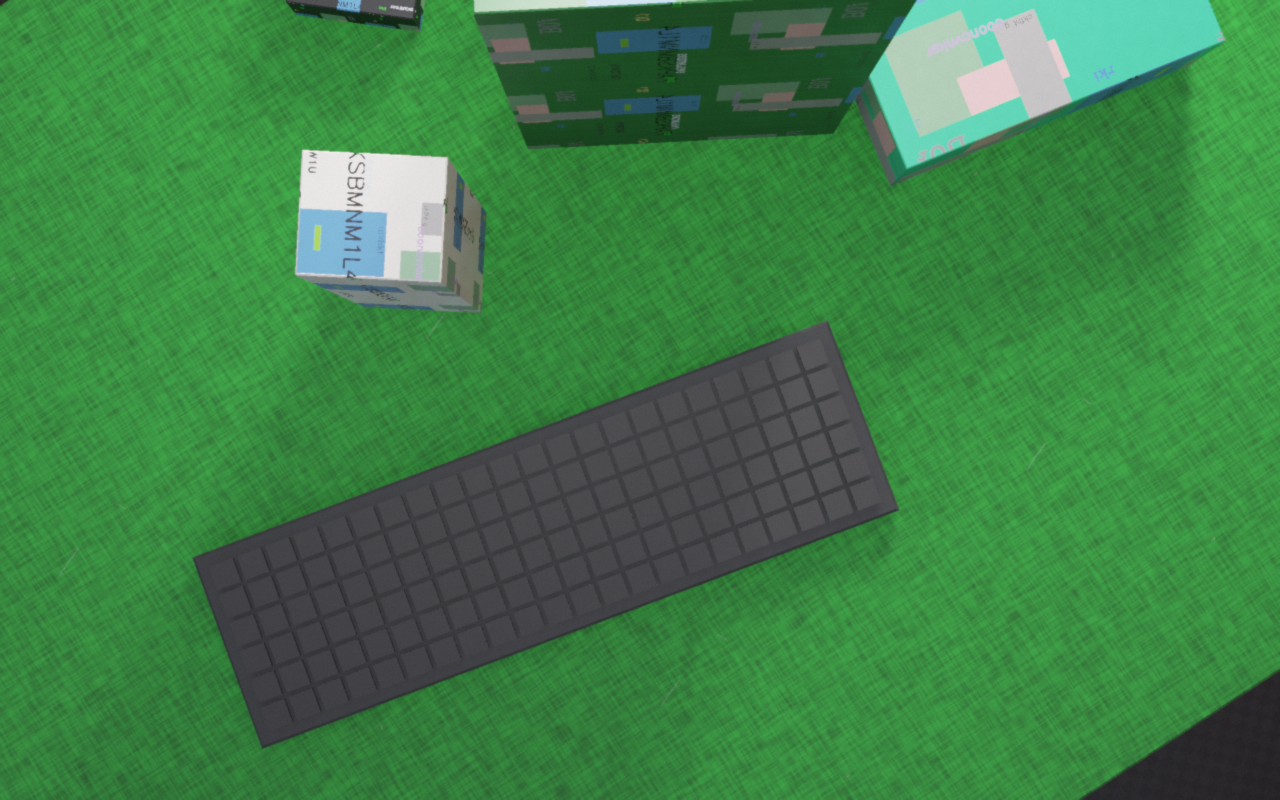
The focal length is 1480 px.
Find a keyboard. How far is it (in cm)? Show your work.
Pixel: (545, 534)
Opposite edges: (227, 653), (863, 415)
Span in the image = √((863 − 227)² + (653 − 415)²) = 679 px
Actual span ≈ 43.3 cm
Distance = focal length × actual span ÷ span in the image = 1480 × 43.3 ÷ 679 = 94.4 cm
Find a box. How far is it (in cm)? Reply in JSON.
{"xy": [390, 231], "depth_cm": 77.2}
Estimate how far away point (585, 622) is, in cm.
94.5
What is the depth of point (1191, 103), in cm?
96.6
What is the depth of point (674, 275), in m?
0.96
